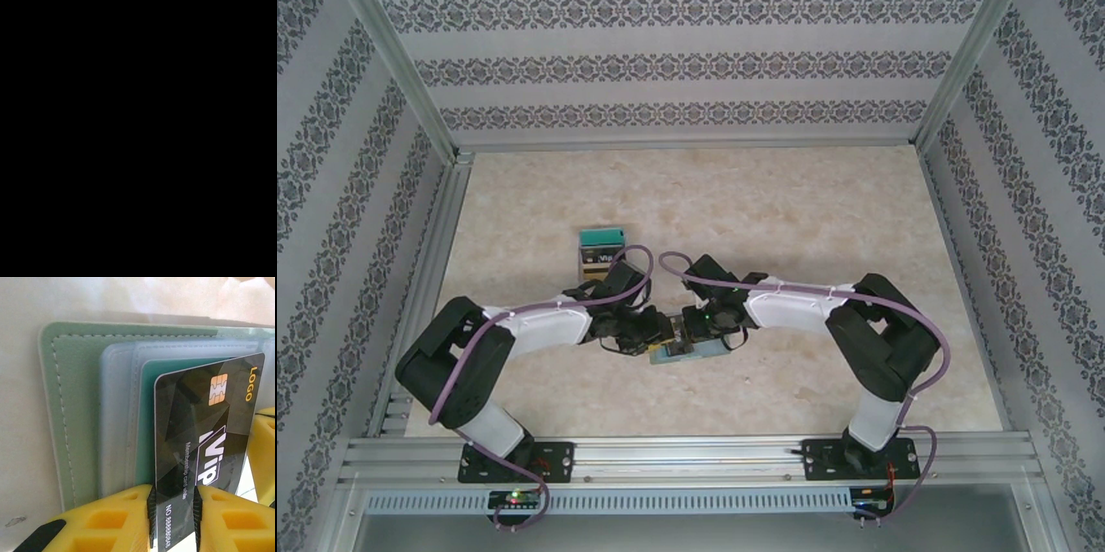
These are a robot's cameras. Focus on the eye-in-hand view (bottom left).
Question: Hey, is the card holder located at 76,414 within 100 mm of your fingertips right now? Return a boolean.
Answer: true

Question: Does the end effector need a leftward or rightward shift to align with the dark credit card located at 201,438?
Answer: right

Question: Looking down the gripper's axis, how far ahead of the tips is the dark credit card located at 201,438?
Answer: ~0.8 cm

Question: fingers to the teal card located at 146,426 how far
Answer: ~3.4 cm

